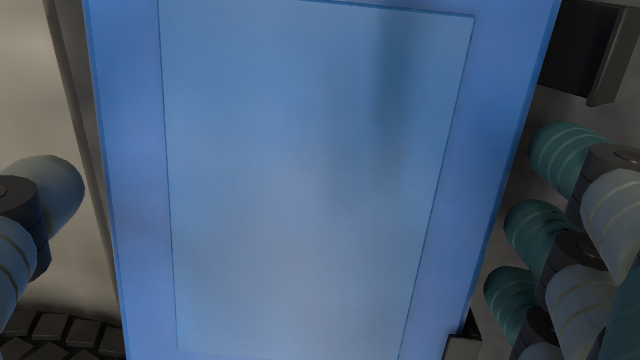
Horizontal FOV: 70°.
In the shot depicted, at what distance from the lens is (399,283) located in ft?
0.677

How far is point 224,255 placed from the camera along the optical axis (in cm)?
20.3

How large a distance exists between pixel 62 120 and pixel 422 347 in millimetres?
405

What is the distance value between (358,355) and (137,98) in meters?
0.155

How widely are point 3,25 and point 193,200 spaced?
356 mm

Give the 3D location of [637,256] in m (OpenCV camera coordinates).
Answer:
(0.078, 0.019, 0.113)

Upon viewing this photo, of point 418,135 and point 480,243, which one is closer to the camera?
point 418,135

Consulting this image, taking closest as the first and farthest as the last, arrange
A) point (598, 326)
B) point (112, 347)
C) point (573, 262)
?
1. point (598, 326)
2. point (573, 262)
3. point (112, 347)

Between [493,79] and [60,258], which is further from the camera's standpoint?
[60,258]

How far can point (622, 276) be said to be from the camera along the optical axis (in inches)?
4.75

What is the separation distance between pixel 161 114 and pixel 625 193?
0.522ft

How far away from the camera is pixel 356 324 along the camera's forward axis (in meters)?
0.218

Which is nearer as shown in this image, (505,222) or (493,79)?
(493,79)

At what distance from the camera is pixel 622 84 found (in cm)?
22.2

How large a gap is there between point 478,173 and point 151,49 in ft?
0.440

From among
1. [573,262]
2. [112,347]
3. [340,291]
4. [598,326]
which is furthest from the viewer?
[112,347]

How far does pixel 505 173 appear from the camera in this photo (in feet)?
0.612

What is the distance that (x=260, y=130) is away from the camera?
0.582ft

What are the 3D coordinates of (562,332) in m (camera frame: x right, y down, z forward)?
(0.077, 0.048, 0.146)

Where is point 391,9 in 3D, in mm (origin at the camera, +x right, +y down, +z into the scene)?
(24, -58, 157)

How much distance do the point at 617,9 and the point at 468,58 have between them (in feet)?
0.188

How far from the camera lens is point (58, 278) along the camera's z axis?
54.0 centimetres

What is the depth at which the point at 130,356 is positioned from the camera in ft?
0.776
